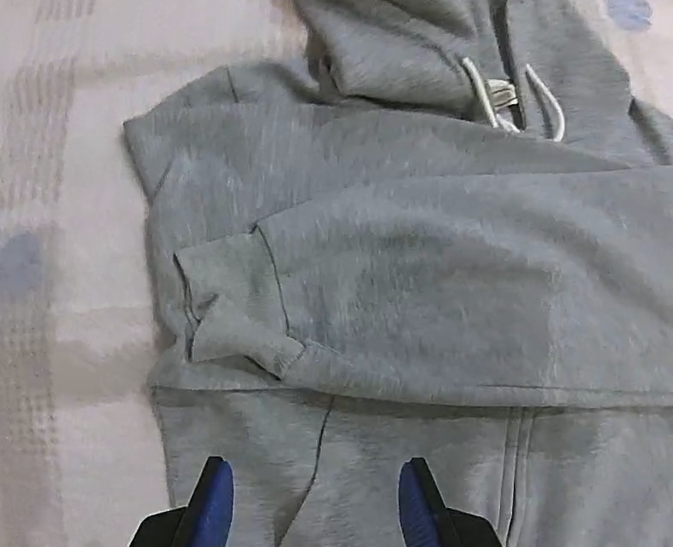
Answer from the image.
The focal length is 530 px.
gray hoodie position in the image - (443, 269)
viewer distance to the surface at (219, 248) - 30 centimetres
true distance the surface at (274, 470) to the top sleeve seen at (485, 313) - 16 centimetres
